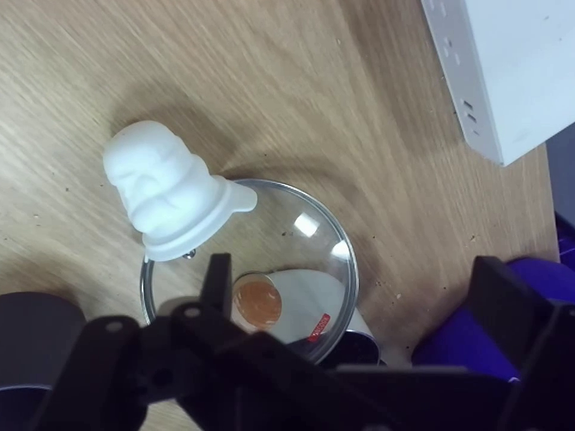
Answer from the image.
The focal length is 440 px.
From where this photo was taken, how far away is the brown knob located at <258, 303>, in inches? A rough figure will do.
12
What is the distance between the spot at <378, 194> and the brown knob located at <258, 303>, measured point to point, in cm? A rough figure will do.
16
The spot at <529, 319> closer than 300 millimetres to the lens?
Yep
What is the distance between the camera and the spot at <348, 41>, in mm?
298
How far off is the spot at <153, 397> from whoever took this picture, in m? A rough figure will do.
0.11
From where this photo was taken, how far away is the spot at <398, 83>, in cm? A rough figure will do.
33
